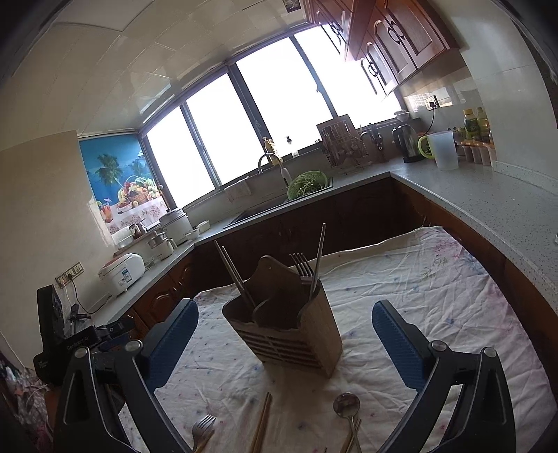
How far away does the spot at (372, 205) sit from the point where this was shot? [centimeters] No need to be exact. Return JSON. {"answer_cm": 117}
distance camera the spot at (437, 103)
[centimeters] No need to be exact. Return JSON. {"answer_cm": 92}
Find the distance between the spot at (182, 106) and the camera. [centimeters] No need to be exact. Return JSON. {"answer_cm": 181}
